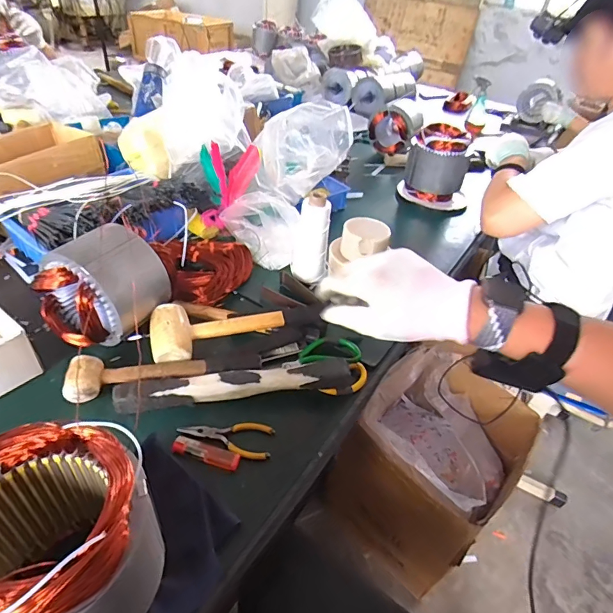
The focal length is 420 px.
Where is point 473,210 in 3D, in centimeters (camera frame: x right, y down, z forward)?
(46.3, -26.6, 116.0)

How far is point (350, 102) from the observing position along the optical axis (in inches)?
74.65

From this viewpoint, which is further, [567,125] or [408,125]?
[567,125]

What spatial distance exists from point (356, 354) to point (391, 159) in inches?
36.41

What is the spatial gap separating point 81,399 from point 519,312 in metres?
0.53

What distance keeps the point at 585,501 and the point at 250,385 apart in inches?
54.97

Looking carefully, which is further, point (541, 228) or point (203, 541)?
point (541, 228)

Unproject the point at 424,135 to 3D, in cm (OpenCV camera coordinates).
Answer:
(31.1, -44.9, 109.8)

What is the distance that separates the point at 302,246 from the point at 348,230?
0.12 m

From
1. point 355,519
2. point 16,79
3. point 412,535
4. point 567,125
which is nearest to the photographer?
point 412,535

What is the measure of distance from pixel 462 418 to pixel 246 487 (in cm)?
77.0

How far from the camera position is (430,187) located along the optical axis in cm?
115.3

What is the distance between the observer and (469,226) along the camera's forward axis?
42.41 inches

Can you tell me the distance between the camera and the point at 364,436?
0.93 meters

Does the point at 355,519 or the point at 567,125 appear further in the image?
the point at 567,125

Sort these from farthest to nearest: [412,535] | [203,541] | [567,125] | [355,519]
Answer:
[567,125]
[355,519]
[412,535]
[203,541]

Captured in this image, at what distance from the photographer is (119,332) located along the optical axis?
610 mm

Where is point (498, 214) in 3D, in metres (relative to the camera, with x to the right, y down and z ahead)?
(0.404, -0.193, 0.879)

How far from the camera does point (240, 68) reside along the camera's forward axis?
1.54 m

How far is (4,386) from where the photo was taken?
0.56 metres

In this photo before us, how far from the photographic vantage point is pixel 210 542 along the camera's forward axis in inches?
17.08

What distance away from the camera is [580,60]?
3.095 feet

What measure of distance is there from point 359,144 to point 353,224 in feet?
3.43
